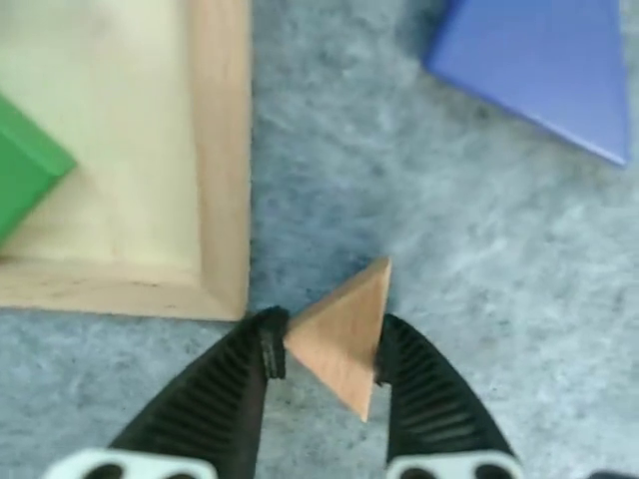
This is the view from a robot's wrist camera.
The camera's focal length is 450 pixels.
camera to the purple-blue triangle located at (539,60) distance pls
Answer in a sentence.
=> It's 8.0 cm away.
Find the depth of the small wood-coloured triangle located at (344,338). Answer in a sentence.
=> It's 10.6 cm away.
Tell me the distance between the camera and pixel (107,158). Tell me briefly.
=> Around 9.5 cm.
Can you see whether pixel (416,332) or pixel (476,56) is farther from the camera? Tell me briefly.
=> Pixel (416,332).
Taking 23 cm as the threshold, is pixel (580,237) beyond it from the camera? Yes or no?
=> no
